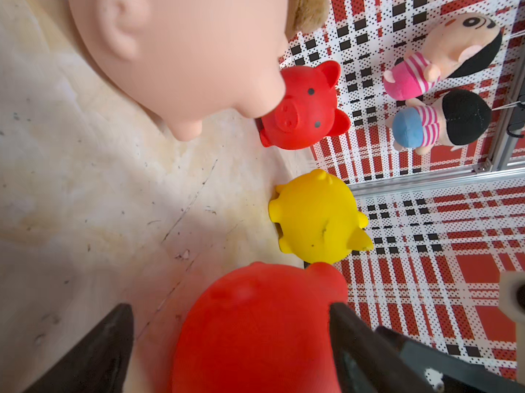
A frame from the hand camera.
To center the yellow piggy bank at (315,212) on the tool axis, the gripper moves 10.2 cm right and 8.0 cm down.
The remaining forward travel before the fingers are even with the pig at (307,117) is 22.8 cm.
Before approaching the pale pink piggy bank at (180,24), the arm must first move 1.7 cm left and 9.4 cm up.
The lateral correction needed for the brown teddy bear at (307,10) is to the right.
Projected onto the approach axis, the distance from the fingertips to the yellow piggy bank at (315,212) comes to 18.3 cm.
